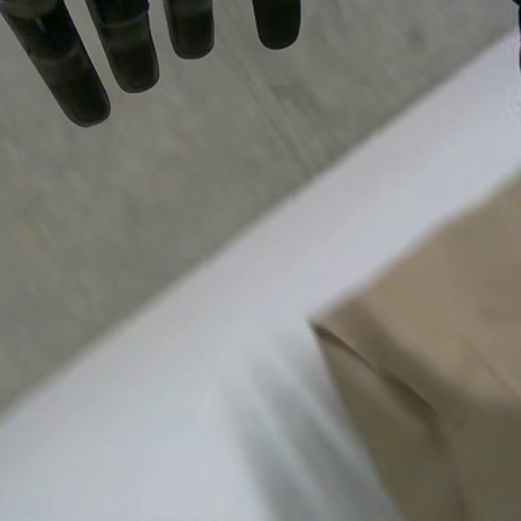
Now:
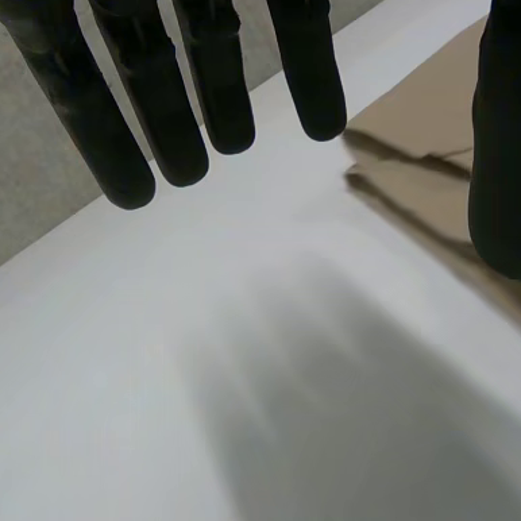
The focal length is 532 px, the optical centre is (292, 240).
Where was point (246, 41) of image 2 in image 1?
[271, 156]
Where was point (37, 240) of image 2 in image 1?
[53, 375]
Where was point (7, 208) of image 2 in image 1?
[23, 342]
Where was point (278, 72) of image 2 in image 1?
[306, 184]
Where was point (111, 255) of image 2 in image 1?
[124, 407]
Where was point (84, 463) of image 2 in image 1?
out of view
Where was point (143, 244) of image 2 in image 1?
[158, 397]
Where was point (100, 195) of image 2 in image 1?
[121, 322]
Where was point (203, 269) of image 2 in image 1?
[219, 444]
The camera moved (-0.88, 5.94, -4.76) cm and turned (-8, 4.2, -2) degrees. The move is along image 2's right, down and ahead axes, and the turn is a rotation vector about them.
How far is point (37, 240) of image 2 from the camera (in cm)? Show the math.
Same point in image 1: (53, 375)
Lens distortion: small
Without the rotation = (53, 375) rotated by (8, -4.2, 2) degrees = (8, 292)
Disparity in y = 292 - 240 = 52 px
Pixels from centre = 292 - 240 = 52 px
Depth = (focal length × move down - pixels from centre × move ahead) / disparity = (532 × 5.94 - 52 × (-4.76)) / 52 = (3160.08 - (-247.52)) / 52 = 3407.6 / 52 = 65.5 cm
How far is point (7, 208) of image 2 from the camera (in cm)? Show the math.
Same point in image 1: (23, 342)
Lens distortion: small
Without the rotation = (23, 342) rotated by (8, -4.2, 2) degrees = (-25, 259)
Disparity in y = 259 - 208 = 51 px
Pixels from centre = 259 - 240 = 19 px
Depth = (focal length × move down - pixels from centre × move ahead) / disparity = (532 × 5.94 - 19 × (-4.76)) / 51 = (3160.08 - (-90.44)) / 51 = 3250.52 / 51 = 63.7 cm
